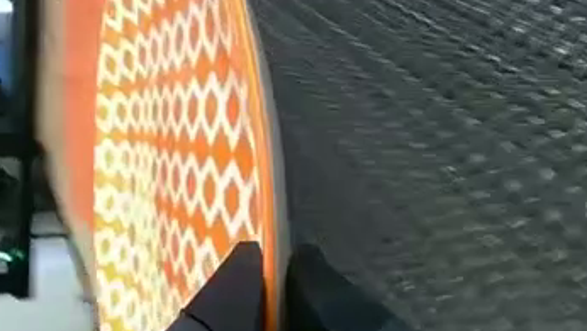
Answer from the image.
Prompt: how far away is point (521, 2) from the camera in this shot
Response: 12.5 centimetres.

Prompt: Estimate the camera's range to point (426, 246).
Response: 15.2 centimetres.

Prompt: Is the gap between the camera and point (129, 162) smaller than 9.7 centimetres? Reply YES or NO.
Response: NO.

